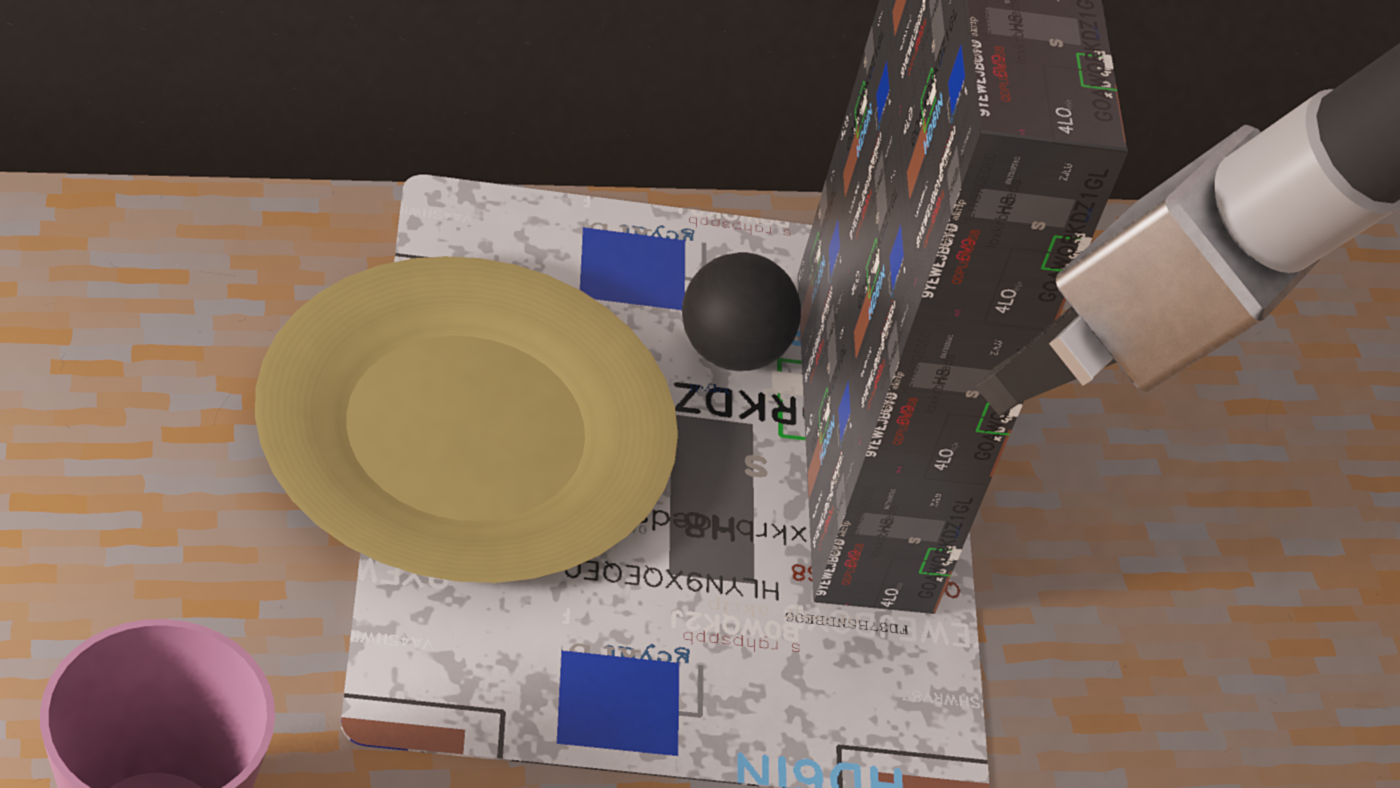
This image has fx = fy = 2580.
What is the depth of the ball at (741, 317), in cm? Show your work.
Actual span ≈ 5.5 cm
Opposite edges: (741, 252), (741, 370)
Apparent span = 370 - 252 = 118 px
Distance = focal length · actual span / apparent span = 2580 · 5.5 / 118 = 120.3 cm
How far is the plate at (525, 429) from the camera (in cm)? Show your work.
Actual span ≈ 19.2 cm
Opposite edges: (257, 382), (674, 456)
Apparent span = √((674 - 257)² + (456 - 382)²) = 424 px
Distance = focal length · actual span / apparent span = 2580 · 19.2 / 424 = 116.8 cm
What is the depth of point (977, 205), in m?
0.968
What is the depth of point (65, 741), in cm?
98.3
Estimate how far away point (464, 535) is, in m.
1.138
